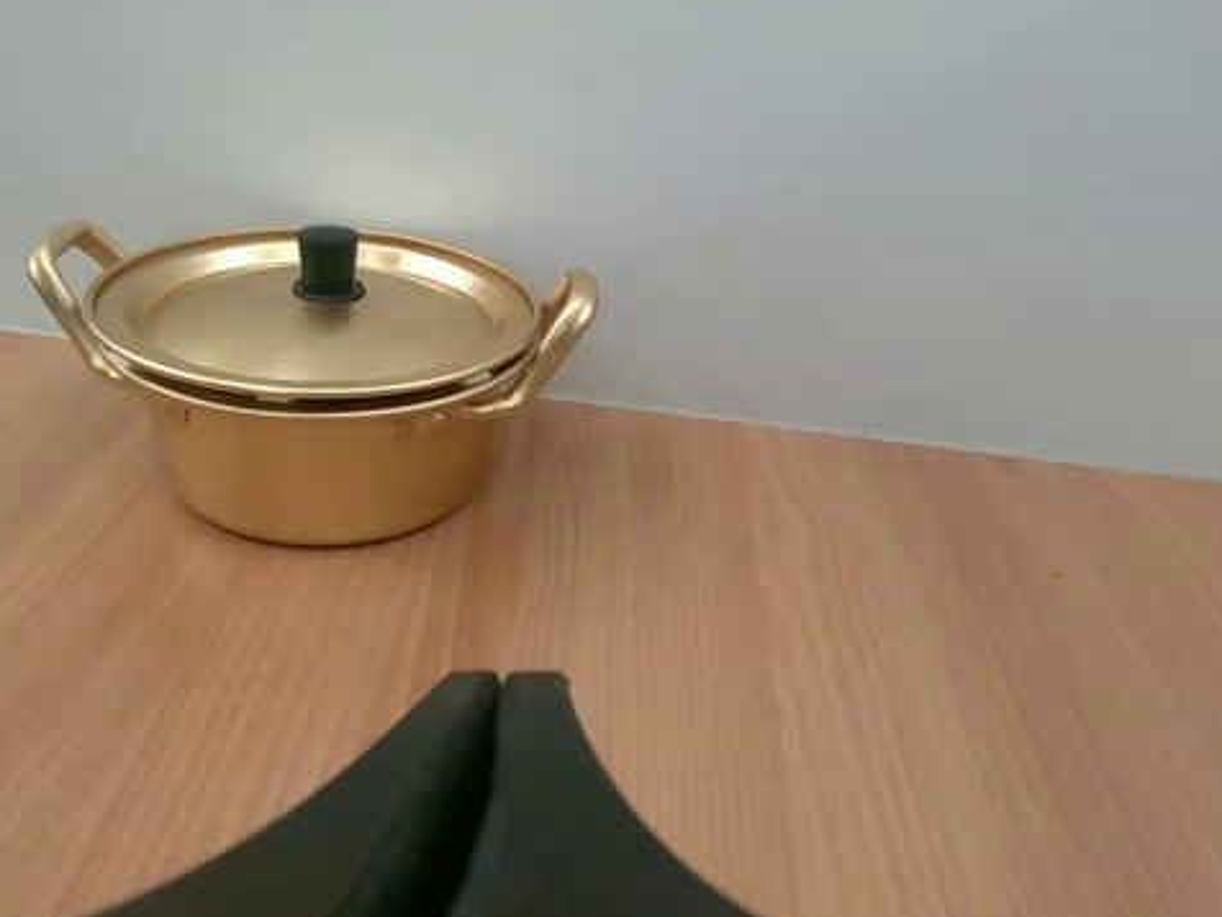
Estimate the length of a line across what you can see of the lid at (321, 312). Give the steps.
Physical size: about 16.4 cm
Edge pixels: (91, 319), (535, 306)
Size in the image = sqrt((535 - 91)^2 + (319 - 306)^2) = 444 px
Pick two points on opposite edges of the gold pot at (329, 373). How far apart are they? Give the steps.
Physical size: about 11.7 cm
Edge pixels: (308, 543), (314, 230)
Size in the image = sqrt((314 - 308)^2 + (543 - 230)^2) = 313 px
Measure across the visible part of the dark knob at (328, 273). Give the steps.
Physical size: about 2.8 cm
Edge pixels: (328, 227), (328, 301)
Size in the image = 301 - 227 = 74 px
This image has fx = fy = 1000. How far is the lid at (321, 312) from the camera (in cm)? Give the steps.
Distance from the camera = focal length * physical size / size in the image = 1000 * 16.4 / 444 = 36.9 cm
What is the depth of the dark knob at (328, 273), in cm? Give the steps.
Distance from the camera = focal length * physical size / size in the image = 1000 * 2.8 / 74 = 37.8 cm
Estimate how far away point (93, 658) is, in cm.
31.1
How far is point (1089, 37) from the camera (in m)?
0.41
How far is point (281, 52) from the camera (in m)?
0.43
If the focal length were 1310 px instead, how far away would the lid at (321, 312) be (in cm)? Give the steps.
Distance from the camera = focal length * physical size / size in the image = 1310 * 16.4 / 444 = 48.4 cm
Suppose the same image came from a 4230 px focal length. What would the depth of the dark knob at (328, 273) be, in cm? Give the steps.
Distance from the camera = focal length * physical size / size in the image = 4230 * 2.8 / 74 = 160.1 cm
